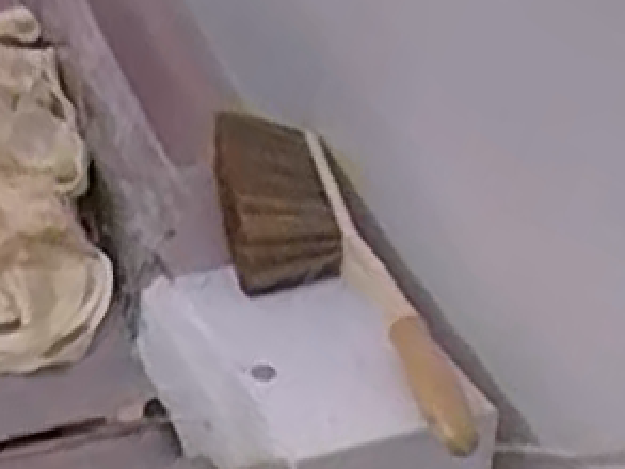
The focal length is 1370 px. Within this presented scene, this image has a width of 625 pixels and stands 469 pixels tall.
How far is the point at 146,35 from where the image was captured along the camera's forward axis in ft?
4.38

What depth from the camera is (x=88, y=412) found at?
0.91 m

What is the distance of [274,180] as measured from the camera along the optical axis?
3.051 feet

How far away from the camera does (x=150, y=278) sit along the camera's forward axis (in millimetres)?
893

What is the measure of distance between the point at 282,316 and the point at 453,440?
0.17 m

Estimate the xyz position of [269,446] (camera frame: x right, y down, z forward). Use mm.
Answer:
(-24, 118, 760)

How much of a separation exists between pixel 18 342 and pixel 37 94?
190 millimetres

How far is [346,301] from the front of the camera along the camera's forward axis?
872 millimetres

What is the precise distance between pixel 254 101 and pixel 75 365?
0.963 ft

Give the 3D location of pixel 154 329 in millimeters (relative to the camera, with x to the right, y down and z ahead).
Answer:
(-100, 60, 873)

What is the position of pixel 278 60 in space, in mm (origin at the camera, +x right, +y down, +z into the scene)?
(-26, -133, 1056)

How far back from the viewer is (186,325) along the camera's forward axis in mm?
852

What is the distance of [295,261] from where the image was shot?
0.90m

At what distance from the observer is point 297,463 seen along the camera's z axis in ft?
2.45

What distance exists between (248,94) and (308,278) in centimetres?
25.2

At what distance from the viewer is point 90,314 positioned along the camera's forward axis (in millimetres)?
936

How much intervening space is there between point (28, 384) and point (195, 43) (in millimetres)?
448

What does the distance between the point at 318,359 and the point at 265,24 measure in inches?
13.77
